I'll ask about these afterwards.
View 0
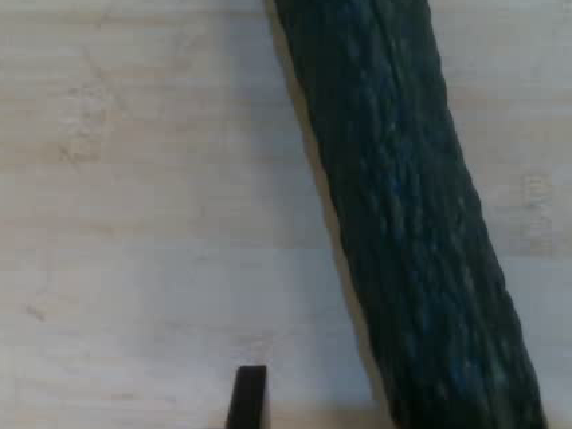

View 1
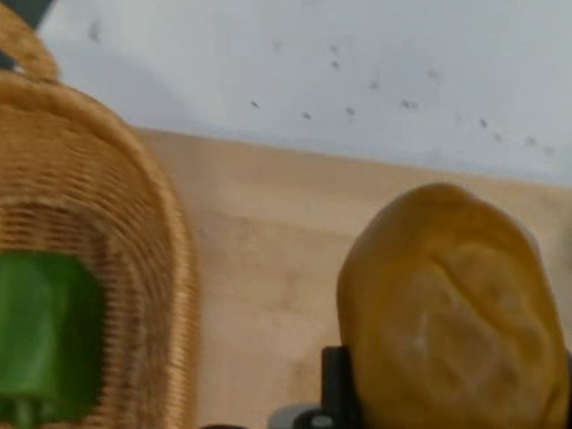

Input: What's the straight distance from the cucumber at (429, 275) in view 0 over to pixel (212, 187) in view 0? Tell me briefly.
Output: roughly 8 cm
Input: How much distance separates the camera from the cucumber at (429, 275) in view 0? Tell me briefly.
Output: Roughly 19 cm.
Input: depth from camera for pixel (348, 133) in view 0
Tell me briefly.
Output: About 21 cm from the camera.
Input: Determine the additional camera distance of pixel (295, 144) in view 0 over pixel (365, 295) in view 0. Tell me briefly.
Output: 4 cm farther.
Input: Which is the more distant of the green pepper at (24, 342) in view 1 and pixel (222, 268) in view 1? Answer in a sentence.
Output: Pixel (222, 268) in view 1 is further.
